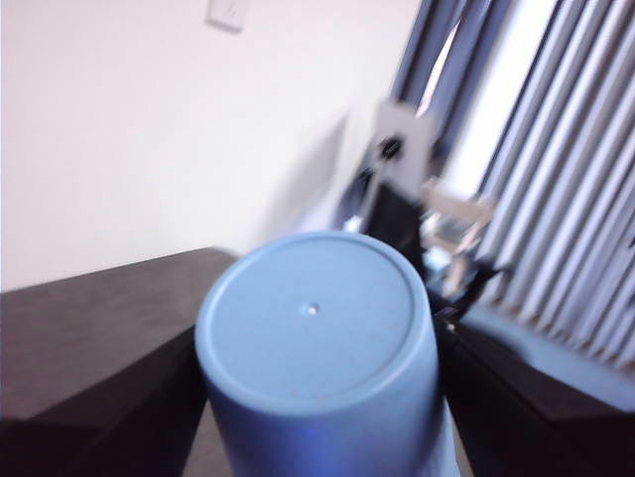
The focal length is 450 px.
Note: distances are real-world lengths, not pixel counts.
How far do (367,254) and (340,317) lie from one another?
20 millimetres

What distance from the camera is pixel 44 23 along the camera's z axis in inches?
22.88

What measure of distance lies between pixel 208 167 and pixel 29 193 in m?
0.34

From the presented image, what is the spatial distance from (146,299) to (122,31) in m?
0.43

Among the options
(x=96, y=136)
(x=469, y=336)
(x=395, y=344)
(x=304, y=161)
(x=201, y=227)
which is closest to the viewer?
(x=395, y=344)

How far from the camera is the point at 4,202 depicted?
25.10 inches

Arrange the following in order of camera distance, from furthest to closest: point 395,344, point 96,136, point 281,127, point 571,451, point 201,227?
point 281,127 → point 201,227 → point 96,136 → point 395,344 → point 571,451

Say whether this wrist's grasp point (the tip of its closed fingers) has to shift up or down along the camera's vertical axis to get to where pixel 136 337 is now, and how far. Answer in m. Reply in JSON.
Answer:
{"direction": "down", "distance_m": 0.125}

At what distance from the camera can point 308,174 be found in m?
1.26

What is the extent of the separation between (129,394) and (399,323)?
0.183 feet

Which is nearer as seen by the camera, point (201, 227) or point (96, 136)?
point (96, 136)

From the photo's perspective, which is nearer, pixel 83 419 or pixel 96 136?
pixel 83 419

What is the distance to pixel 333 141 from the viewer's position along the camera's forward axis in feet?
4.26

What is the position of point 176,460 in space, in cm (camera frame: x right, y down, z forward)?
(-3.4, 5.0, 10.3)

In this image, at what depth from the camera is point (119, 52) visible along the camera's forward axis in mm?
677

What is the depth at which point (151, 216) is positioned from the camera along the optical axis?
0.86 m

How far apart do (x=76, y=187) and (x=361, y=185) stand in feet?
3.30

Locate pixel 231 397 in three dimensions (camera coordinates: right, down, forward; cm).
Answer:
(-1.9, 3.1, 9.0)

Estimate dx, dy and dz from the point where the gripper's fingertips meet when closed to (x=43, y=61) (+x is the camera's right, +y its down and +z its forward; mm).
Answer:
(-375, -264, 468)

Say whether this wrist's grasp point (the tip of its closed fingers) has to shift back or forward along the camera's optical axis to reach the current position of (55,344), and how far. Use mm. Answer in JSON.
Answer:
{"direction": "forward", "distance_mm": 507}

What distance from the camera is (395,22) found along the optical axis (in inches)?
50.75

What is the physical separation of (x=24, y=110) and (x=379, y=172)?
2.889 feet

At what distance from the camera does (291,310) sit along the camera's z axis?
4.09 inches

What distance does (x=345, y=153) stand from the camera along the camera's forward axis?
1.39m

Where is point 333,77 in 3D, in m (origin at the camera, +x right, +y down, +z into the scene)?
(0.023, -0.412, 1.147)

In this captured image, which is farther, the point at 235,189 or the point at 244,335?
the point at 235,189

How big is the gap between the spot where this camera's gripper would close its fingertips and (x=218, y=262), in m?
0.91
